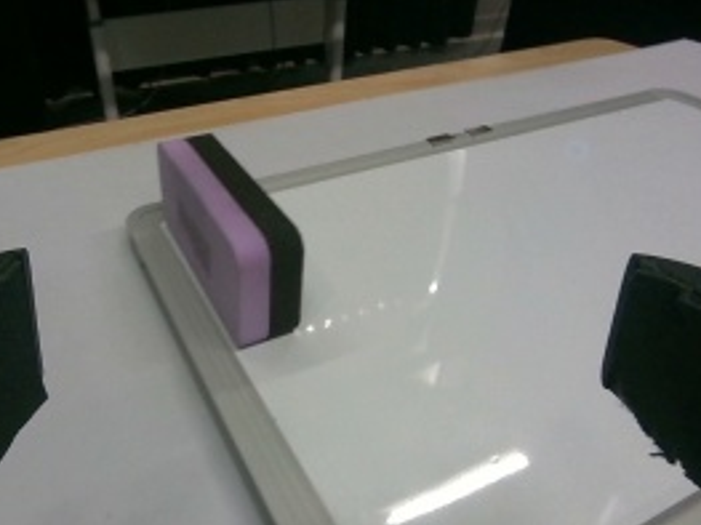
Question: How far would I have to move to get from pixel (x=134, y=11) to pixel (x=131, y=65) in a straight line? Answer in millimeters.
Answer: about 152mm

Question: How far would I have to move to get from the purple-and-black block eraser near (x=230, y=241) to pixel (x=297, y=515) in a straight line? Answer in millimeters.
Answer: about 97mm

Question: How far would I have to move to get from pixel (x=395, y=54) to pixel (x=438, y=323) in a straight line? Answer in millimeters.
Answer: about 2600mm

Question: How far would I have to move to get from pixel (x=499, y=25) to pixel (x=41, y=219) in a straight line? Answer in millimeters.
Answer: about 2962mm

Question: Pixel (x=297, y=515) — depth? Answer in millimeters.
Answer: about 182mm

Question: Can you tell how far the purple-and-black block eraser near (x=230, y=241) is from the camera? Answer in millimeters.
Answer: about 212mm

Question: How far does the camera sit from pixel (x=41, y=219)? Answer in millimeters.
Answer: about 316mm

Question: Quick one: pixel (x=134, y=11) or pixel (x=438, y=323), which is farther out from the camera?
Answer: pixel (x=134, y=11)

